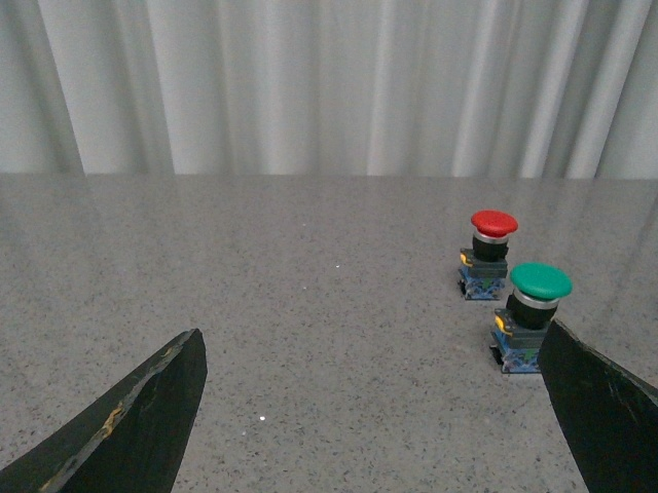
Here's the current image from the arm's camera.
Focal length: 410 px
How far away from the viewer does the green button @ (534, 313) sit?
27.1 centimeters or so.
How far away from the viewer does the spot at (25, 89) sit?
61.2 centimeters or so.
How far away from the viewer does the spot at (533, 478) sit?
22.6 centimeters or so.
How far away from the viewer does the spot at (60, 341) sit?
32.1 centimeters or so.
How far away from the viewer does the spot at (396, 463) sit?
23.3 centimeters or so.
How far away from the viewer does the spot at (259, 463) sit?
23.2 centimeters or so.
